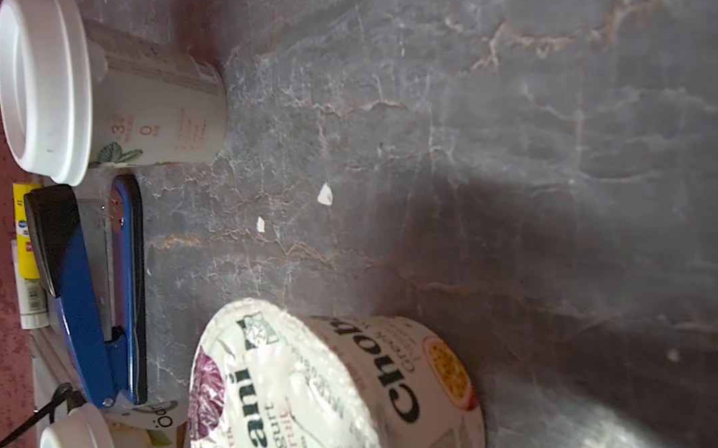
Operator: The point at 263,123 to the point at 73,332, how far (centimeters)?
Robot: About 20.6cm apart.
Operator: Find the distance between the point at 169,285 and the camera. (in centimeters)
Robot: Somewhere near 29.6cm.
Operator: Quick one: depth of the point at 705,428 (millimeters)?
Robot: That's 96mm.
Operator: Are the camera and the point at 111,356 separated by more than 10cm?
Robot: yes
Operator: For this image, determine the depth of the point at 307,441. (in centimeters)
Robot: Its depth is about 10.9cm.
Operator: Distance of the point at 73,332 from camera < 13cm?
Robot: no
